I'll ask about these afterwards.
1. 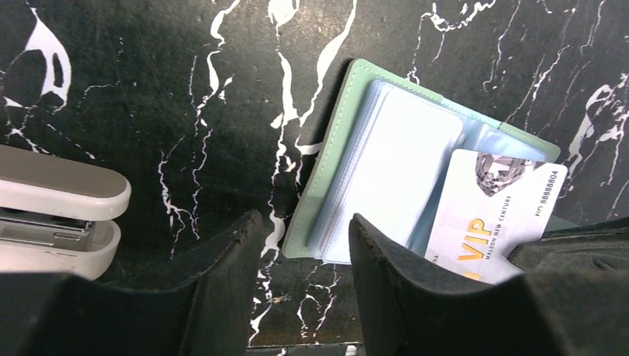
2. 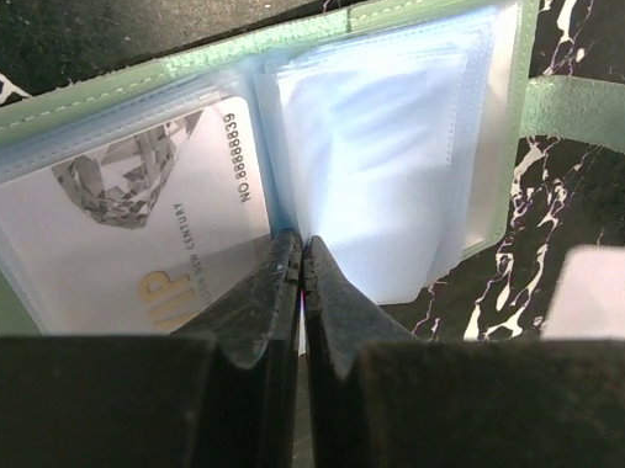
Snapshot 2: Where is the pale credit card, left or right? Left.
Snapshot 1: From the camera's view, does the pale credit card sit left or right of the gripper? Right.
